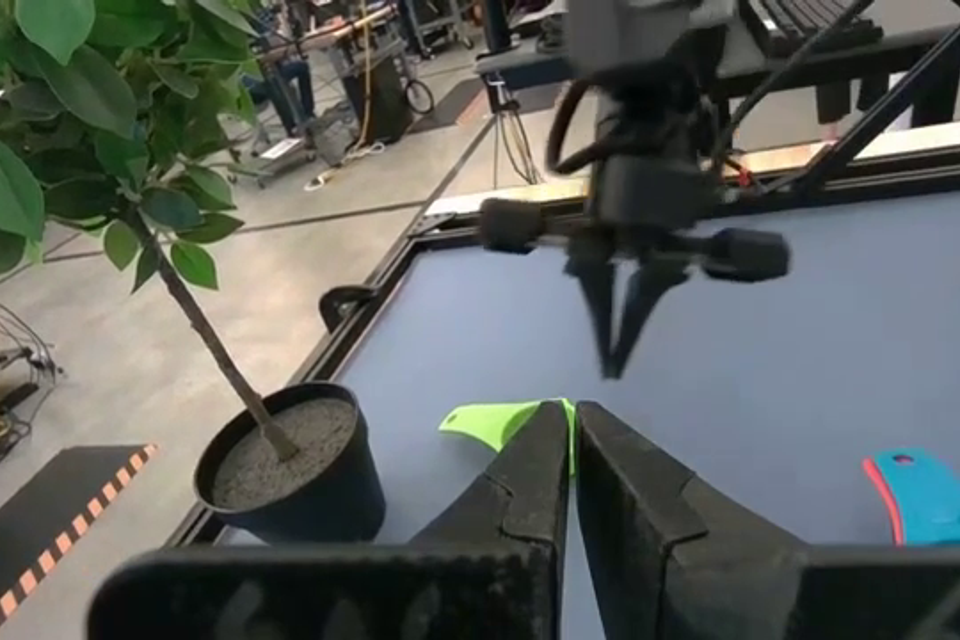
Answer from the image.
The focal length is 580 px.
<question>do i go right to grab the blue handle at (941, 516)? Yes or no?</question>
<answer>yes</answer>
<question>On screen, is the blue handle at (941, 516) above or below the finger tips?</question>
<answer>below</answer>
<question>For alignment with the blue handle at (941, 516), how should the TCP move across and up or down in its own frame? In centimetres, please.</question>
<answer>right: 20.1 cm, down: 13.1 cm</answer>
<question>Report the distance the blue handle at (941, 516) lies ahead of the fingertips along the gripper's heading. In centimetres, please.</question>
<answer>13.9 cm</answer>
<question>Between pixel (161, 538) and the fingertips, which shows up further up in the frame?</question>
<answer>the fingertips</answer>
